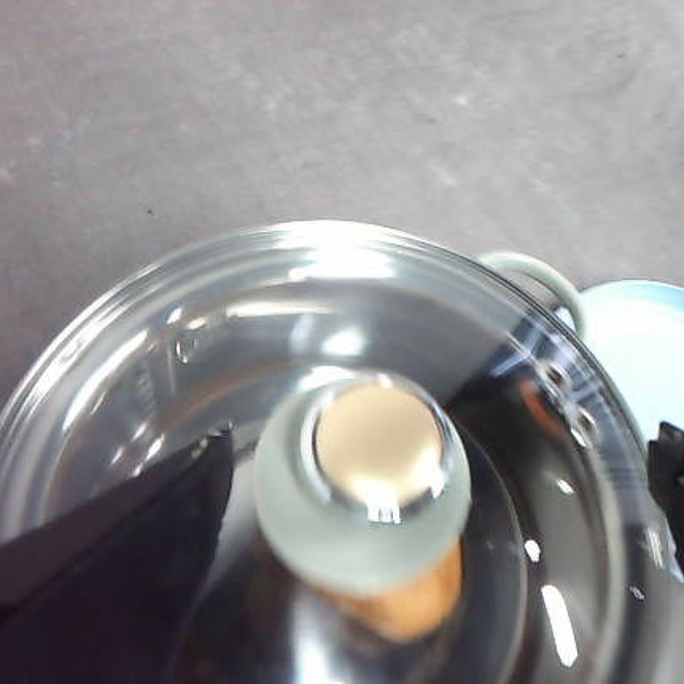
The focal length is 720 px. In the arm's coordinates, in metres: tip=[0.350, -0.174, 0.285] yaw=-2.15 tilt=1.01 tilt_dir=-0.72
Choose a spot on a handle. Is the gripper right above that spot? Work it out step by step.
Handle: pixel (528, 266)
Spot straight below the gripper: (366, 601)
Offset right in the image ≈ 0.076 m
Offset up in the image ≈ 0.173 m
Image right, in the arm's axes = (cos(yaw), sin(yaw)) = (cos(-2.15), sin(-2.15)) = (-0.547, -0.837)
Image up, in the arm's axes = (-sin(yaw), cos(yaw)) = (0.837, -0.547)
Move = offset right · image right + offset up · image up = 0.076 · (-0.547, -0.837) + 0.173 · (0.837, -0.547) = (0.103, -0.158) m
Target = tip + move = (0.350, -0.174) + (0.103, -0.158) = (0.453, -0.332) m
Distance to move = √(0.103² + (-0.158)²) = 0.189 m
Lined up (within 0.02 m)? 0.189 ≥ 0.02, so no
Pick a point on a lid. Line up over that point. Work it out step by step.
Lid: pixel (439, 517)
Spot straight below the gripper: (366, 601)
Offset right in the image ≈ 0.020 m
Offset up in the image ≈ 0.023 m
Image right, in the arm's axes = (cos(yaw), sin(yaw)) = (cos(-2.15), sin(-2.15)) = (-0.547, -0.837)
Image up, in the arm's axes = (-sin(yaw), cos(yaw)) = (0.837, -0.547)
Move = offset right · image right + offset up · image up = 0.020 · (-0.547, -0.837) + 0.023 · (0.837, -0.547) = (0.008, -0.029) m
Target = tip + move = (0.350, -0.174) + (0.008, -0.029) = (0.358, -0.203) m
Distance to move = √(0.008² + (-0.029)²) = 0.030 m
Lined up already (within 0.02 m)? 0.030 ≥ 0.02, so no
